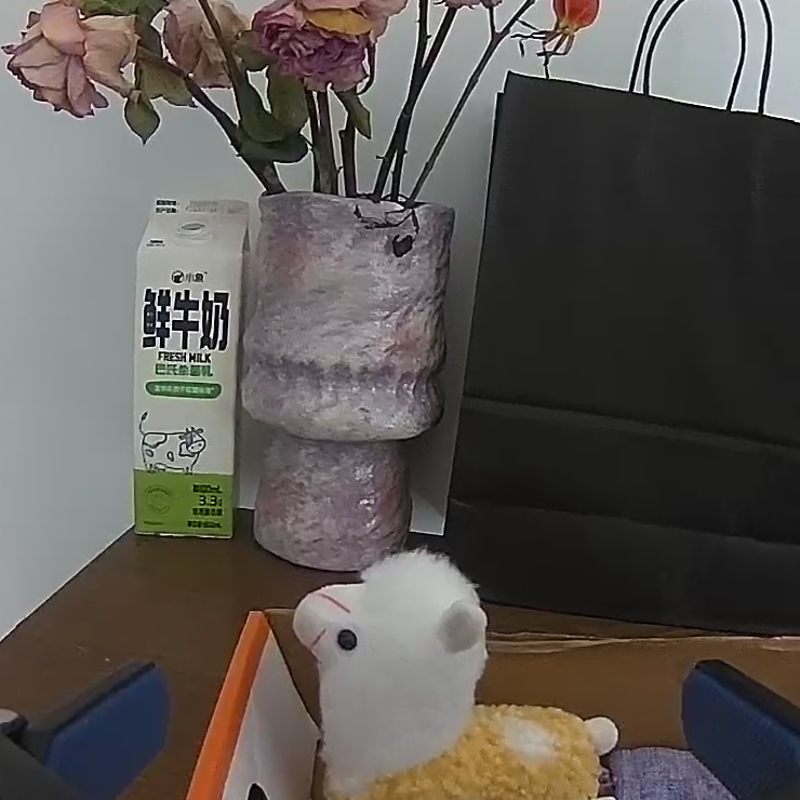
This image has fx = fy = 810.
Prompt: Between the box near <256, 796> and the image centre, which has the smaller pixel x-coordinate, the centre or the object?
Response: The object.

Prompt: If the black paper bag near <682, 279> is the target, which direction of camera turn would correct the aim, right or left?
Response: Right.

